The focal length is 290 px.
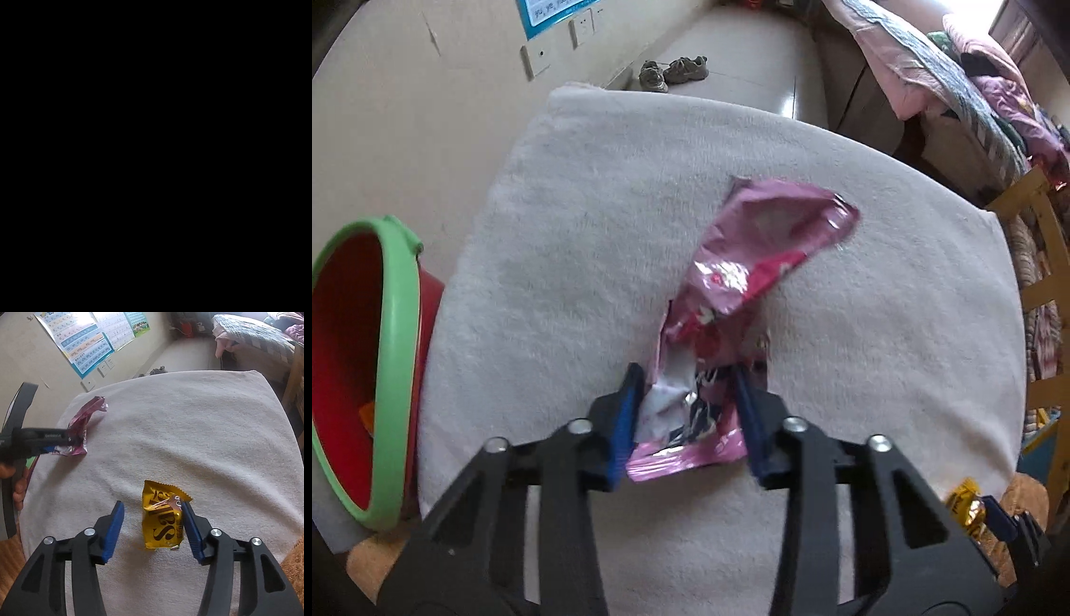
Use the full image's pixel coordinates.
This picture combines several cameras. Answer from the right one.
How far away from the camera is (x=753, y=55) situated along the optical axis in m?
0.989

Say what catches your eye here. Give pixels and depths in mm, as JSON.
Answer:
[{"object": "white towel", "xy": [596, 236], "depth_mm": 147}, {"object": "crumpled pink foil wrapper", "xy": [752, 256], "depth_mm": 110}]

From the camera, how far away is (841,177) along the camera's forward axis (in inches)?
6.93

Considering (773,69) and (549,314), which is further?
(773,69)

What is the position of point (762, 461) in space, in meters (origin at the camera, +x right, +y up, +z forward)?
(0.020, -0.044, 0.069)

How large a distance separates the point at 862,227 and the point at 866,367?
0.090m

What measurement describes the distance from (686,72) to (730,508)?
1153 mm

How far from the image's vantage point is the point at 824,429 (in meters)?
0.127

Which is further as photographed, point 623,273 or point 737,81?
point 737,81

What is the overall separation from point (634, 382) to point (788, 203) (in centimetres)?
9.6

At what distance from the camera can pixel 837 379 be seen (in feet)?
0.443

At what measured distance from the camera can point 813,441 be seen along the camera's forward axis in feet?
0.226

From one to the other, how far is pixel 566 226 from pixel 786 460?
0.489 feet

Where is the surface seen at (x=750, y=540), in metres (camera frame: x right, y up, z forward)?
(0.030, -0.121, 0.107)

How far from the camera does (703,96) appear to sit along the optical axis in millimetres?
835

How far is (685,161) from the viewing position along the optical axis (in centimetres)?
16.6

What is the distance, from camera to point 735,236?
11.3 cm
